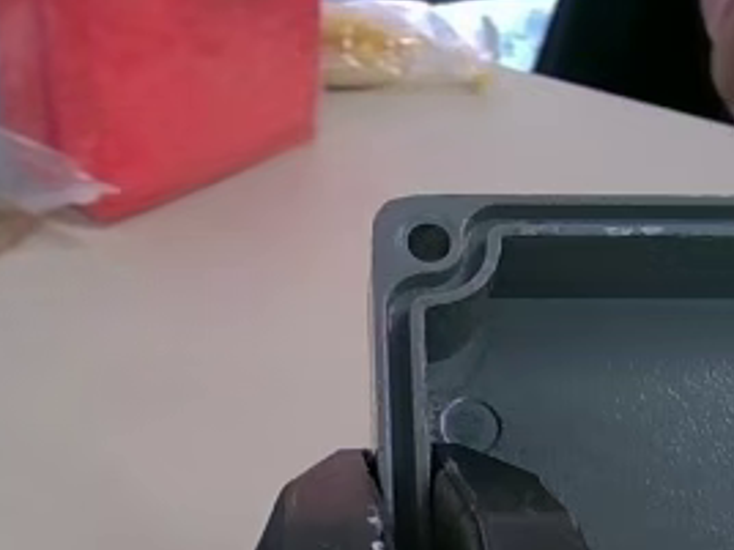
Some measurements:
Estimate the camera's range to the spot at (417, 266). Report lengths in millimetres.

About 97 mm.

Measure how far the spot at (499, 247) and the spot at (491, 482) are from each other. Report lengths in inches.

About 1.0 in apart.

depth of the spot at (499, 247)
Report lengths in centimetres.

Depth: 10.1 cm.

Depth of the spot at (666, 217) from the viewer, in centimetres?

10.3 cm, roughly.

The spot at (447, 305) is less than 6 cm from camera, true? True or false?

False

